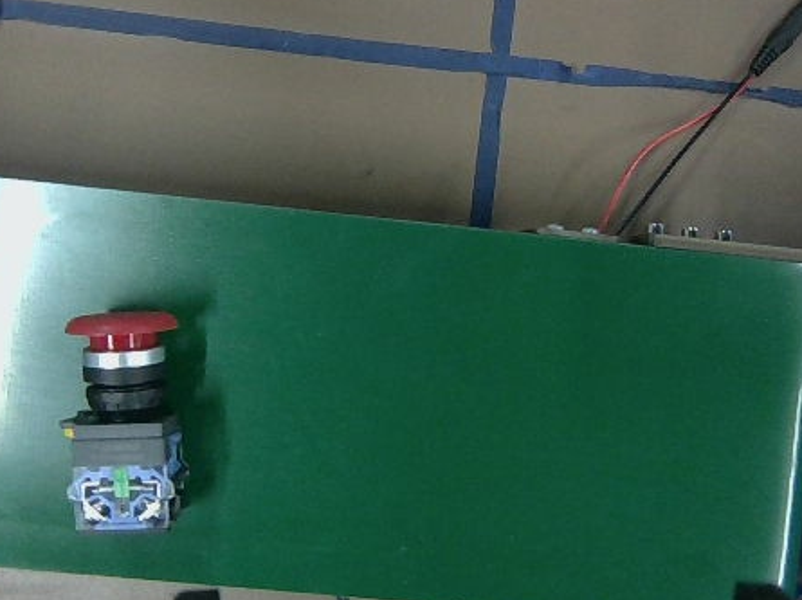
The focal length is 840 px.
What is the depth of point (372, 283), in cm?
32.8
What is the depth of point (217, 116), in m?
0.39
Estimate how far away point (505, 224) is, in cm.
39.8
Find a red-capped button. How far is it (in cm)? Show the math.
Position in the image: (121, 330)
Opposite edges: (65, 331), (166, 331)
Size in pixels = 166 - 65 = 101 px
Actual size: about 3.7 cm
Depth = focal length * actual size / size in pixels = 840 * 3.7 / 101 = 30.8 cm
